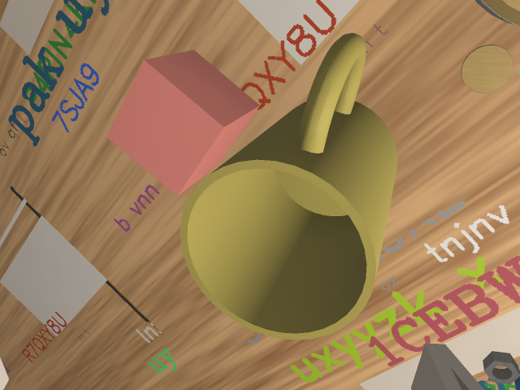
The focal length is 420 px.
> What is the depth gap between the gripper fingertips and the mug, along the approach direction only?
12.3cm.
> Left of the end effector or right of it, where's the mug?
Right.
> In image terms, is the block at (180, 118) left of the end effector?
Yes.
